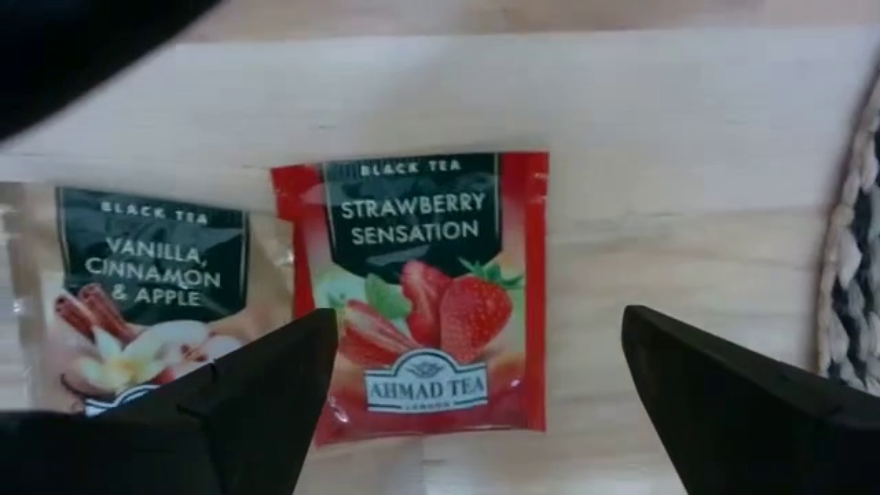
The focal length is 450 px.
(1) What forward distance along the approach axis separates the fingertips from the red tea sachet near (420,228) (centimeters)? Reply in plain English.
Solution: Measured along the approach axis, the fingertips are short of the red tea sachet near (420,228) by 0.9 cm.
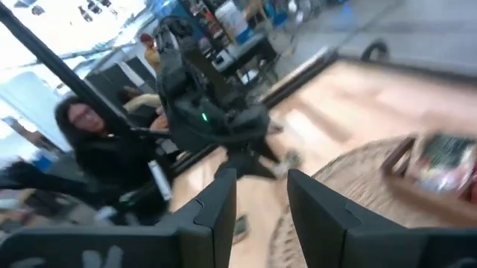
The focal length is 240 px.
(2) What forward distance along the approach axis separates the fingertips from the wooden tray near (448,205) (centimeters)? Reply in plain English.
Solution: Measured along the approach axis, the fingertips are short of the wooden tray near (448,205) by 12.4 cm.
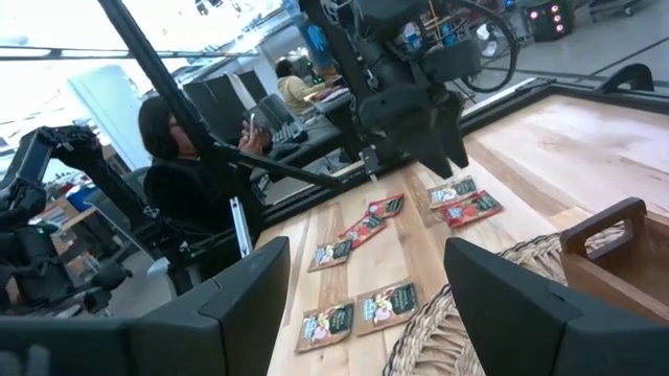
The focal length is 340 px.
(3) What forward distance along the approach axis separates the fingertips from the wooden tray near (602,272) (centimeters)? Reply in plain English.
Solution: Measured along the approach axis, the fingertips are short of the wooden tray near (602,272) by 11.3 cm.
